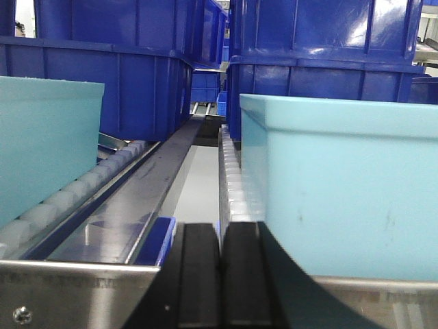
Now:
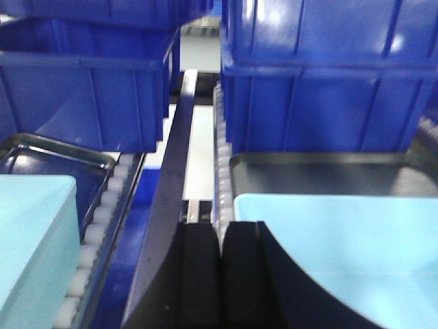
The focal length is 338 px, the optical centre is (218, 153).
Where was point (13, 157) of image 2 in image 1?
hidden
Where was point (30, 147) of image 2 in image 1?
hidden
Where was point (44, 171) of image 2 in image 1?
hidden
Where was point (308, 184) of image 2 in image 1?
hidden
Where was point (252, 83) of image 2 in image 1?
[255, 71]
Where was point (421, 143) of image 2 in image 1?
hidden
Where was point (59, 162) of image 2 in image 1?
hidden
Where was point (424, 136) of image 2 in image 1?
hidden
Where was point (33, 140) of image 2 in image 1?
hidden
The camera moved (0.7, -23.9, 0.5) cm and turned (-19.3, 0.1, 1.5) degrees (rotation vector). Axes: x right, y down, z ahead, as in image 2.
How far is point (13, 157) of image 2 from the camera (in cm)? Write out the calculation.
In image 1: hidden, so can't triangulate
Depth ≈ 57.1 cm
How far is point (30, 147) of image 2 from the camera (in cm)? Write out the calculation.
In image 1: hidden, so can't triangulate
Depth ≈ 57.9 cm
